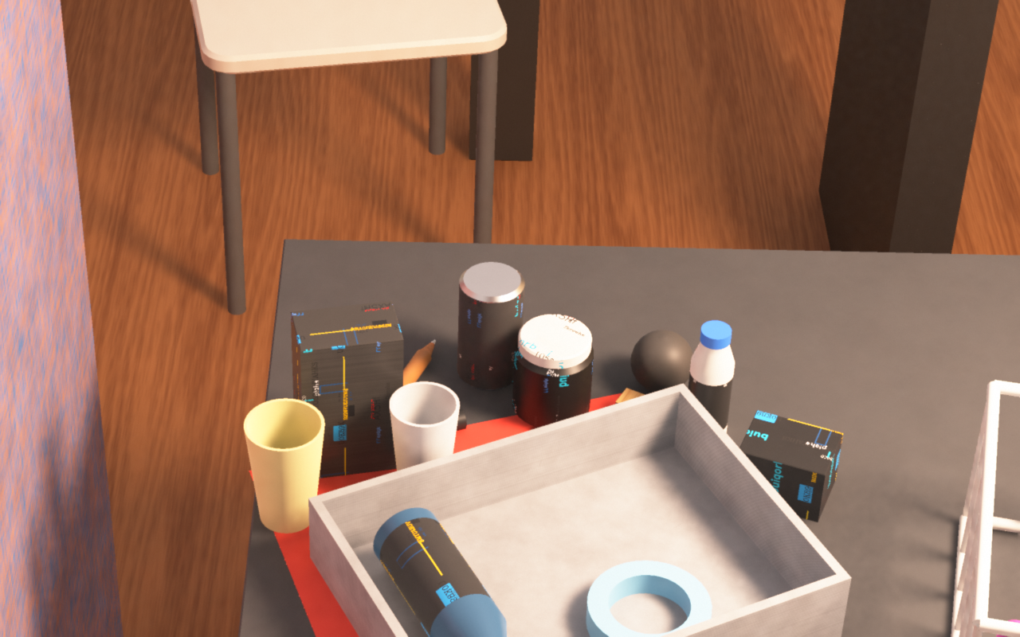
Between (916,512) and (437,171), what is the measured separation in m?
1.727

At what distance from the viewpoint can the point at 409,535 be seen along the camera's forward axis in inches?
83.21

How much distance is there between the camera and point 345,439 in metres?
2.246

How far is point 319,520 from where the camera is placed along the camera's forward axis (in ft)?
6.959

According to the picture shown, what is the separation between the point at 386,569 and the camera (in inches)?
83.92

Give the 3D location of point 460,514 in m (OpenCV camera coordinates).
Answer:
(-0.048, 0.189, 2.231)

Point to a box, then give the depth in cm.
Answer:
(794, 460), 222.0 cm

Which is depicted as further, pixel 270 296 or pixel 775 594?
pixel 270 296

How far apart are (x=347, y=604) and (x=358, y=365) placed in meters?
0.231

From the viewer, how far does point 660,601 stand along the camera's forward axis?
7.047 feet

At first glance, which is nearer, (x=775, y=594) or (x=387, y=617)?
(x=387, y=617)

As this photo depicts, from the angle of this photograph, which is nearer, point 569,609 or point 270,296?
point 569,609

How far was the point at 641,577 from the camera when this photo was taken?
214.2 cm

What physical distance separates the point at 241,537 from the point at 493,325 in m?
0.935

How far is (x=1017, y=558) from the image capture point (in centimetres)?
221.4

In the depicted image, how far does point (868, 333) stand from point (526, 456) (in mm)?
463

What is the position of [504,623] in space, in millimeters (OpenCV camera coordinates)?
(-5, 271, 2054)

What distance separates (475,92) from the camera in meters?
3.794
